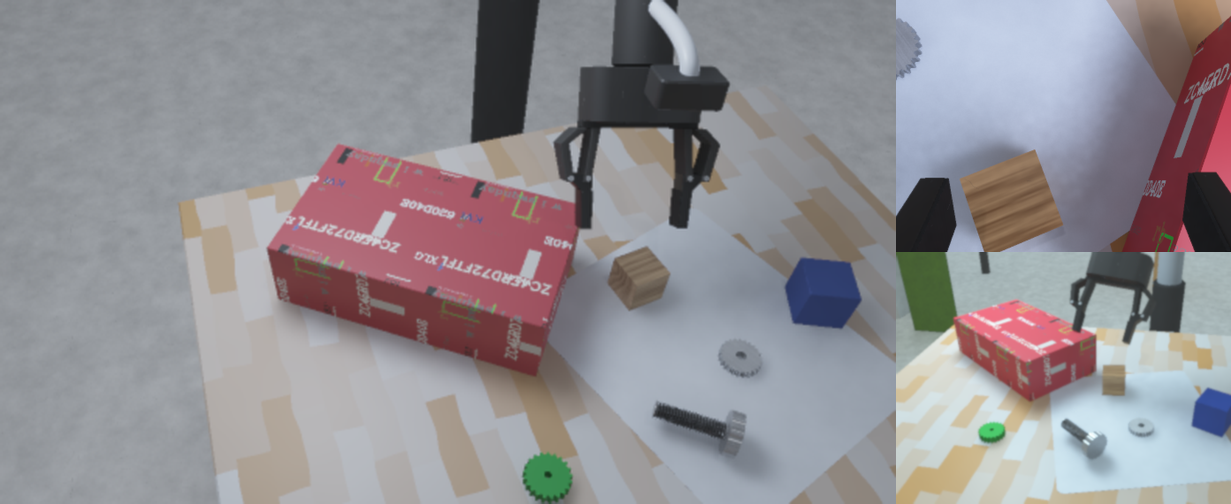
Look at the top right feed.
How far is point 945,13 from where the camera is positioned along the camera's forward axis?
9.59 inches

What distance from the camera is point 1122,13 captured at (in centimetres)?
25.0

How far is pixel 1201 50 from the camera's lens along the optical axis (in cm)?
23.4

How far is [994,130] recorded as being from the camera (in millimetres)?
236

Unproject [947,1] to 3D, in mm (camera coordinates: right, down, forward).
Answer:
(-72, -78, 245)

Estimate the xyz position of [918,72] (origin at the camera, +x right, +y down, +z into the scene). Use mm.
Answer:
(-87, -32, 238)

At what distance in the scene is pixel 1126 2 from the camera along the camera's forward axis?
9.87 inches

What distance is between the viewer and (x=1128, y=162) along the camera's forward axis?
0.777 ft

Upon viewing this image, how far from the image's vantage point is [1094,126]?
0.783 ft

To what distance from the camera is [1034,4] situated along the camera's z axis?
24.7cm

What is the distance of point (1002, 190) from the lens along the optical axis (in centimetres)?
19.4
